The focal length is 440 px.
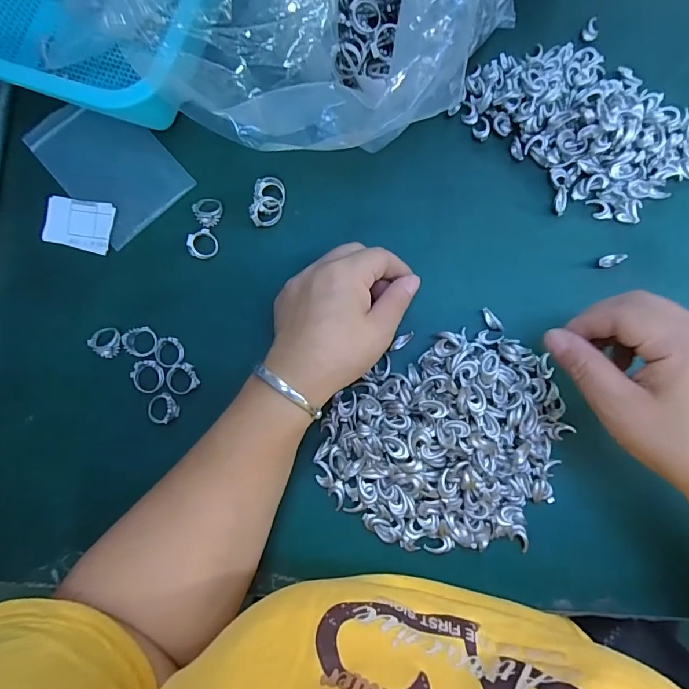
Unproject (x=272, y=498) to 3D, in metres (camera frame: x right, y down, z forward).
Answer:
(-0.046, 0.097, 0.277)

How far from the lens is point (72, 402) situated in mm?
325

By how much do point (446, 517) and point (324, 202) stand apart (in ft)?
0.794

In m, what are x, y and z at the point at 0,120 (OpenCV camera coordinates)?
(-0.262, -0.171, 0.334)

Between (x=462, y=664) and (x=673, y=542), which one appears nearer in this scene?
(x=462, y=664)

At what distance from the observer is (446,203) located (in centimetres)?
33.2

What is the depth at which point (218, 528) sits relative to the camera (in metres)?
0.246

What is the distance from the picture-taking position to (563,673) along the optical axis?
0.195 meters

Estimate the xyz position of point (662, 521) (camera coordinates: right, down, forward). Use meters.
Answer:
(0.213, 0.119, 0.293)

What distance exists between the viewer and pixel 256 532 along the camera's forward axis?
0.271 meters

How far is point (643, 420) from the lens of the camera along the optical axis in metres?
0.223

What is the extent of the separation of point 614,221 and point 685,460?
0.183m

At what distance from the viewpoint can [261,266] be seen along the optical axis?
1.091 ft

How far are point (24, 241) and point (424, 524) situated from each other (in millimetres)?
359

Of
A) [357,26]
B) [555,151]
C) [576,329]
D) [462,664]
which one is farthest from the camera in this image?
[555,151]

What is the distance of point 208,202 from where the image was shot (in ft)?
1.094

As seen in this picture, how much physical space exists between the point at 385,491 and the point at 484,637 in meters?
0.102

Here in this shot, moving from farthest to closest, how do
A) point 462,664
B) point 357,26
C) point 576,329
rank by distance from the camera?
point 357,26, point 576,329, point 462,664

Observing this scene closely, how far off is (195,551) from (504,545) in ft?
0.655

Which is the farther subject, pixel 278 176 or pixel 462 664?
pixel 278 176

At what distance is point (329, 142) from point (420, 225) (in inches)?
5.54

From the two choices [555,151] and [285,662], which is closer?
[285,662]

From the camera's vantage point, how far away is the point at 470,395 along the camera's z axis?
0.285 m
